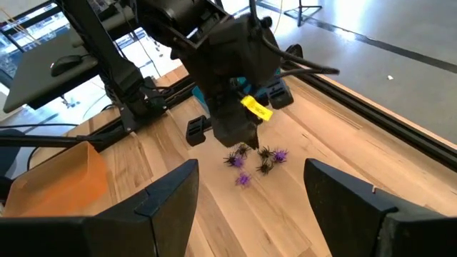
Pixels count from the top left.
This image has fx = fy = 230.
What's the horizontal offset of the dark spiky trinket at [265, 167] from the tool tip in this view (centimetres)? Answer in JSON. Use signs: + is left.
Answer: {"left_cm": -5.0}
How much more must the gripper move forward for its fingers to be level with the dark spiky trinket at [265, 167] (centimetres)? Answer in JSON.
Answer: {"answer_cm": 28.3}
